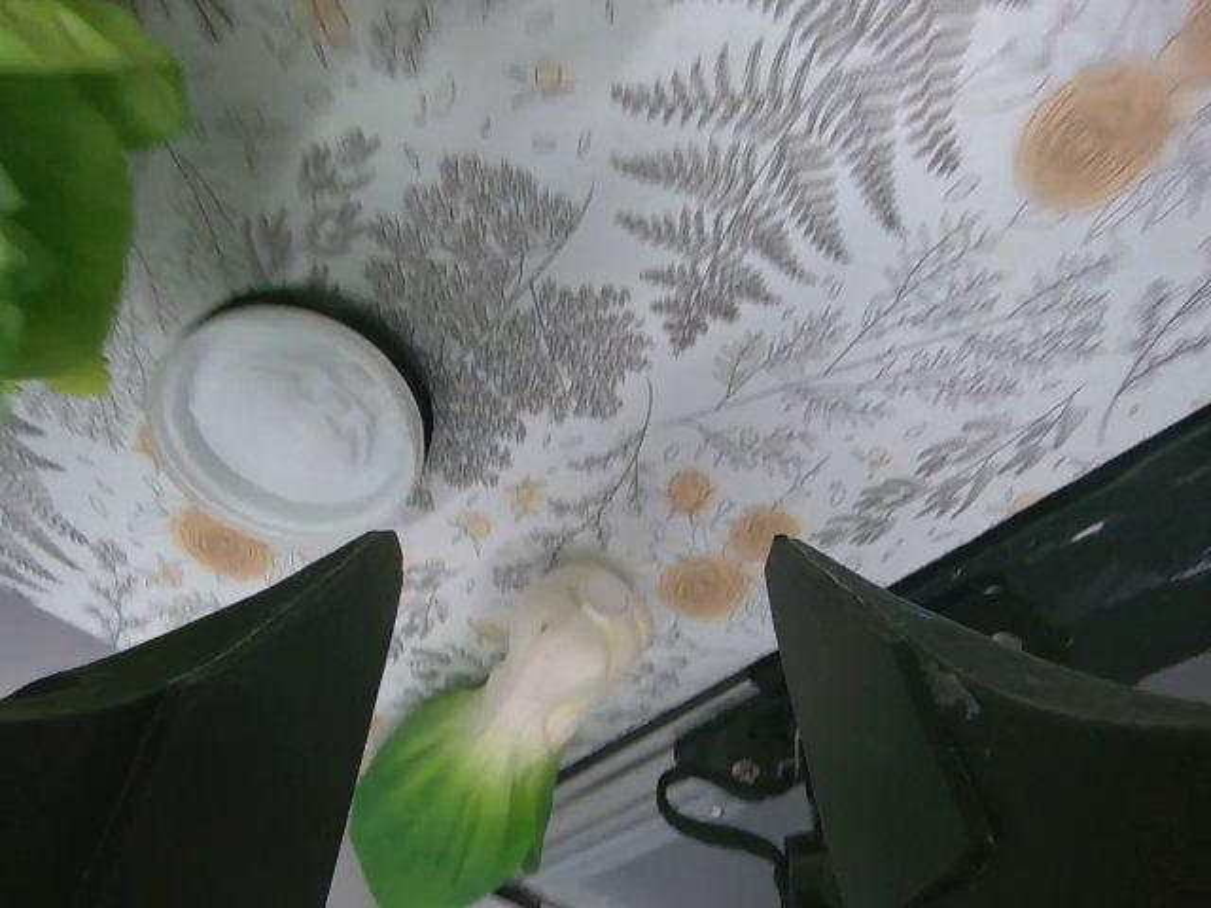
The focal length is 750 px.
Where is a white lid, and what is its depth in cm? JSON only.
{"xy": [284, 420], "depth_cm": 26.2}
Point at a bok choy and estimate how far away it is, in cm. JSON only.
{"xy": [502, 757], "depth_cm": 32.7}
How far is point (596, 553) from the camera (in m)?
0.328
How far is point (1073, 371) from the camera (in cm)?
25.8
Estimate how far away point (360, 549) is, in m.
0.129
